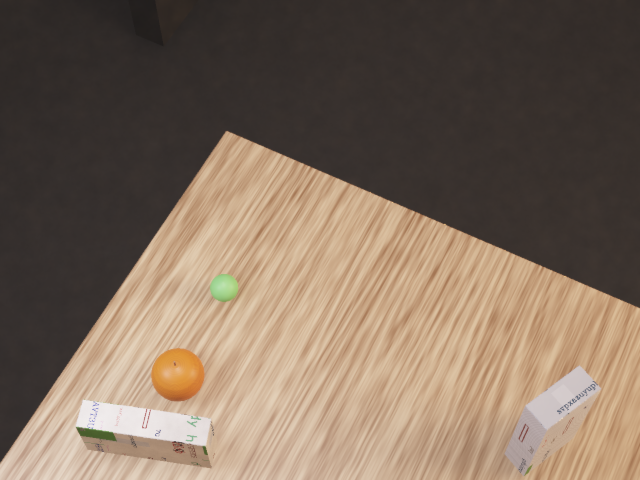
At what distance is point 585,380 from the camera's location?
133.8 cm

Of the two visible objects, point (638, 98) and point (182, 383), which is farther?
point (638, 98)

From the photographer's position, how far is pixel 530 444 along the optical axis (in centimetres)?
137.5

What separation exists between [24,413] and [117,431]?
3.665ft

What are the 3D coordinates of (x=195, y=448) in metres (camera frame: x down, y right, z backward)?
(0.262, -0.157, -1.401)

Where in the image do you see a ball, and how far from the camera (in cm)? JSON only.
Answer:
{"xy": [224, 287], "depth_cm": 155.4}

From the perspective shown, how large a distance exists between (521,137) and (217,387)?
4.939ft

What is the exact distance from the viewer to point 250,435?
148.6 centimetres

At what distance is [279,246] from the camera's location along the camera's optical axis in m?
1.63

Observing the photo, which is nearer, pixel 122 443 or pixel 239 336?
pixel 122 443

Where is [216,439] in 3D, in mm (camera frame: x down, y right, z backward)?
(264, -137, -1471)

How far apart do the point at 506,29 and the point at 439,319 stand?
1592 mm

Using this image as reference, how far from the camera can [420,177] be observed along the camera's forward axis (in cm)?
274.0

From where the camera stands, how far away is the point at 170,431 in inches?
55.01

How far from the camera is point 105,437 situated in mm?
1419

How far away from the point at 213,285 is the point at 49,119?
4.680 feet

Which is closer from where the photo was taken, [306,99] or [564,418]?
[564,418]

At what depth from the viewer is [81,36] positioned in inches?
116.68
